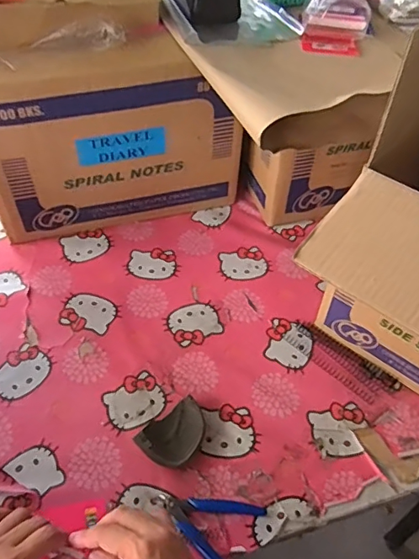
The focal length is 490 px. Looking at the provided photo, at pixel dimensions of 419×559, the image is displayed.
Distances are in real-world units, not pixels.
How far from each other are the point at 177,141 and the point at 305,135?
0.235 meters

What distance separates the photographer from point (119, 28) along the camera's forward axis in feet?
2.222

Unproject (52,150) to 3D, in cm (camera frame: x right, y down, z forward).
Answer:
(-23.3, -19.2, 73.7)

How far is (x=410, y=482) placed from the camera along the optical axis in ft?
1.950

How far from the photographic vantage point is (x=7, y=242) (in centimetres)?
85.6

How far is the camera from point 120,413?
649mm

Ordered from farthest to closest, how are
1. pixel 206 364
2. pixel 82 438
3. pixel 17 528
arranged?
pixel 206 364, pixel 82 438, pixel 17 528

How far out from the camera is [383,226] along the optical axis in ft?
1.626

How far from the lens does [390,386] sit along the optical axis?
684 millimetres

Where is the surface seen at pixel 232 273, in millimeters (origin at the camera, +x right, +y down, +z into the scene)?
(39, -10, 821)

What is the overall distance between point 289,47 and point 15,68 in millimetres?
370

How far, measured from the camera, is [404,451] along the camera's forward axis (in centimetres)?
61.9

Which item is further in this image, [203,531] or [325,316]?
[325,316]

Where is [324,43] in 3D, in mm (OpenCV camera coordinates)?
(162, -333, 701)

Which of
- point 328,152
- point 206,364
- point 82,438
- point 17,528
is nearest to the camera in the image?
point 17,528

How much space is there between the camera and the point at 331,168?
2.715 ft

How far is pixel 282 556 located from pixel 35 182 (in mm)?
1051

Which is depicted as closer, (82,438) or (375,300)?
(375,300)

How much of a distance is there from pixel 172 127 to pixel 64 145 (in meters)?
0.164

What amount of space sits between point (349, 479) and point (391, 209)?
1.089 ft

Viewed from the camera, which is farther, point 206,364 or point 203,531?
point 206,364

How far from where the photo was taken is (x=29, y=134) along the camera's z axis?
2.321 ft

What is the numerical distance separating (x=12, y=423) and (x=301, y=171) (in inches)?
22.99
